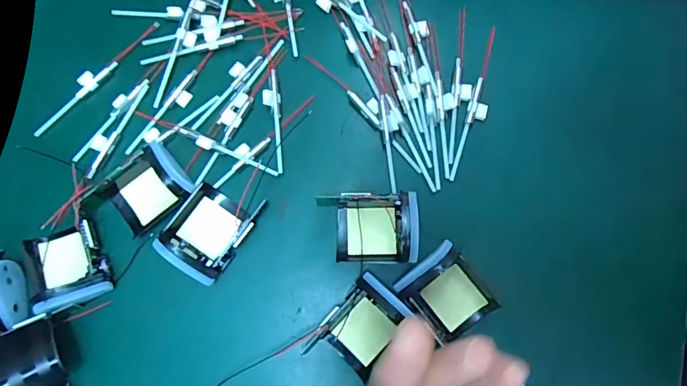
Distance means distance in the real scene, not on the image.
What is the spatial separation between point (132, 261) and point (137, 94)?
3.67 inches

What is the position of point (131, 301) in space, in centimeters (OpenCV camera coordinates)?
(-11.2, 5.7, 24.5)

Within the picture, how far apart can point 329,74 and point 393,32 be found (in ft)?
0.14

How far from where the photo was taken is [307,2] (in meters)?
0.27

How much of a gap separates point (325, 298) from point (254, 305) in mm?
38

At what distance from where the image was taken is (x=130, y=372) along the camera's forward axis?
241 millimetres

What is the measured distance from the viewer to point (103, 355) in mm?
241

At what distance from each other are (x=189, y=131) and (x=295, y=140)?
2.30 inches

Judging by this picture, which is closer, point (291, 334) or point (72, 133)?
point (291, 334)

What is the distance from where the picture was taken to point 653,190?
0.24 metres

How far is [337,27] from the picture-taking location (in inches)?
10.47

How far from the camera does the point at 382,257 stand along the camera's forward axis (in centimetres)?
23.8

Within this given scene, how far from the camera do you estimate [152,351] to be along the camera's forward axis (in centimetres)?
24.2

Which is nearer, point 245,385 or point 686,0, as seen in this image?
point 245,385

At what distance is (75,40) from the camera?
26.8 cm

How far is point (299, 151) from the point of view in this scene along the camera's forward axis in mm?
255

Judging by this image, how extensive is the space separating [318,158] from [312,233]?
4.1cm

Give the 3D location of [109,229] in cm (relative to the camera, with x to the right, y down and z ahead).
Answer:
(-12.8, 2.0, 25.3)

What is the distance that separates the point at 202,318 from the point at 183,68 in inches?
5.51

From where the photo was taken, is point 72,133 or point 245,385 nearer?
point 245,385

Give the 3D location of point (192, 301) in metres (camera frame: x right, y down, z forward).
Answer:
(-0.080, 0.058, 0.246)
